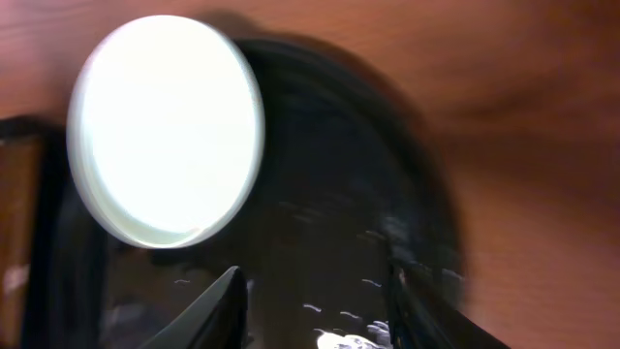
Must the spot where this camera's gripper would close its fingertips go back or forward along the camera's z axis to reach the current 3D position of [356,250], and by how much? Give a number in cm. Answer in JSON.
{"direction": "forward", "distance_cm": 11.1}

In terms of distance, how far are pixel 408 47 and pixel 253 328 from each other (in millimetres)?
227

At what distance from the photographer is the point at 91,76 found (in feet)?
0.880

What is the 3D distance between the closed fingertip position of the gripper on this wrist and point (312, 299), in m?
0.130

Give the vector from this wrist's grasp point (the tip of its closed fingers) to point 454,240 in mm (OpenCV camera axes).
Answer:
(88, 5, 91)

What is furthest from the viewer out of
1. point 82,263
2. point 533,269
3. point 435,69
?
point 82,263

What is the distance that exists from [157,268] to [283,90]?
0.615 feet

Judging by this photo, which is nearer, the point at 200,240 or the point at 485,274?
the point at 485,274

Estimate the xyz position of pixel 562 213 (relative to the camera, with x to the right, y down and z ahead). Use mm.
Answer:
(137, 22, 168)

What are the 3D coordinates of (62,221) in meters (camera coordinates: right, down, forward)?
(-0.242, 0.048, 0.307)

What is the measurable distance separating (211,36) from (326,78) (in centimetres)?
9.2

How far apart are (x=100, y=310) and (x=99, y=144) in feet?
0.511

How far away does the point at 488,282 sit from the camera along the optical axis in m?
0.177

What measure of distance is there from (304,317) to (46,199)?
28.0 cm

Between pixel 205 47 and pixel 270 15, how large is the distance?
61 millimetres

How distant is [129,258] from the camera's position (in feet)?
0.944

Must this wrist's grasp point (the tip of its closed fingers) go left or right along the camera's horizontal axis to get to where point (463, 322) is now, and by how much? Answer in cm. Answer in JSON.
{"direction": "right", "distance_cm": 3.0}

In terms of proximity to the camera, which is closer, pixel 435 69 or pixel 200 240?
pixel 435 69

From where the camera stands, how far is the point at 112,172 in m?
0.282

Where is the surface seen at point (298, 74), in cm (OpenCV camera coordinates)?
(-0.6, -7.2, 22.8)

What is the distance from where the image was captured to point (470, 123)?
0.624 feet

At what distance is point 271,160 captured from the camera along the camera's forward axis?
0.779 feet

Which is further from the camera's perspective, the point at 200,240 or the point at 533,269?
the point at 200,240

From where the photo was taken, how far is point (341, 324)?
0.205 metres

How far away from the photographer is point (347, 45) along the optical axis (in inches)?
8.96

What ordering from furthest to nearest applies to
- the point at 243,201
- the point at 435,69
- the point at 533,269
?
1. the point at 243,201
2. the point at 435,69
3. the point at 533,269

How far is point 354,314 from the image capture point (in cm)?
20.2
